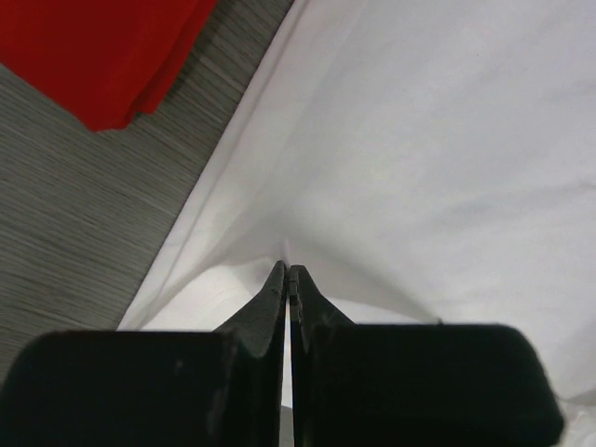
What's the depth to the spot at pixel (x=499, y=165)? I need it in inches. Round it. 8 in
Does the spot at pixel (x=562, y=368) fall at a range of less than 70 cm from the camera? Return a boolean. true
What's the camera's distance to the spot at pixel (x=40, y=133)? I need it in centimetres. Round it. 14 cm
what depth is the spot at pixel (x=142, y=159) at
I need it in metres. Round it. 0.16 m
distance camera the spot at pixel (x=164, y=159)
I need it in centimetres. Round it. 16 cm
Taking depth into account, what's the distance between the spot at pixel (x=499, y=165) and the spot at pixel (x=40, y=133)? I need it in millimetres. 221 mm
